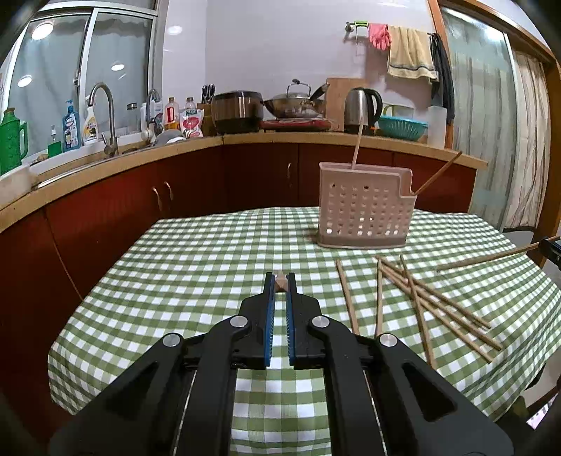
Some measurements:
### Compute the depth of the surface at column 446, row 293 in camera coordinates.
roughly 25.5 cm

### Compute the depth of the surface at column 370, row 268 in camera coordinates.
roughly 33.3 cm

### Compute the depth of the surface at column 255, row 74 in camera coordinates.
roughly 122.6 cm

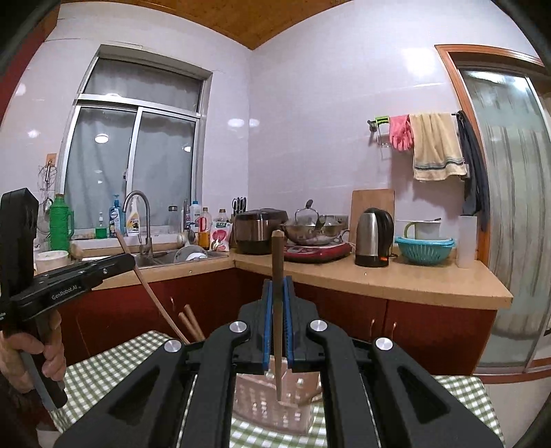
### Compute the depth of the surface at column 344, row 148 in camera coordinates.
roughly 119.0 cm

### Compute the depth of the surface at column 173, row 143 in camera coordinates.
roughly 148.7 cm

### Compute the depth of the surface at column 354, row 219 in camera coordinates.
roughly 114.7 cm

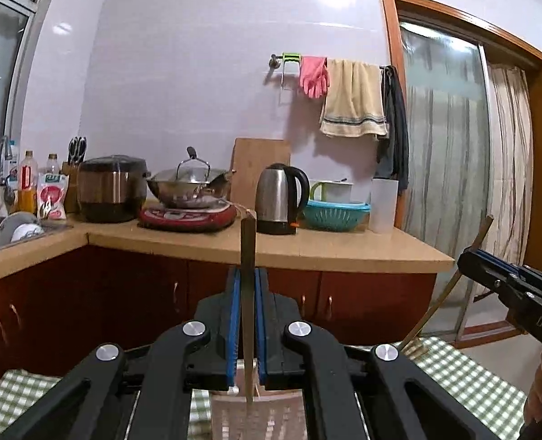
### Compute the depth of the surface at column 81, row 258 in camera coordinates.
roughly 73.0 cm

### Compute the depth of the surface at column 293, row 84 in camera coordinates.
roughly 118.7 cm

### Compute the depth of the surface at column 74, row 281 in camera coordinates.
roughly 68.8 cm

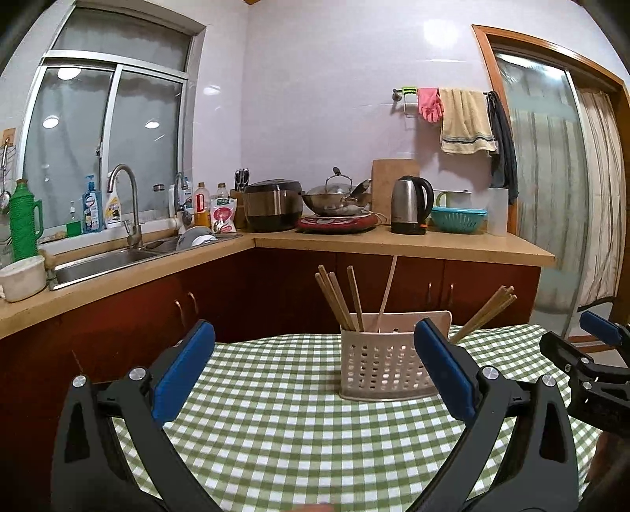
### Compute the depth of the surface at column 190, row 167 in camera coordinates.
roughly 127.0 cm

### Compute the depth of the surface at column 274, row 159 in camera coordinates.
roughly 151.1 cm

### Compute the depth of the surface at column 284, row 459 in camera coordinates.
roughly 24.5 cm

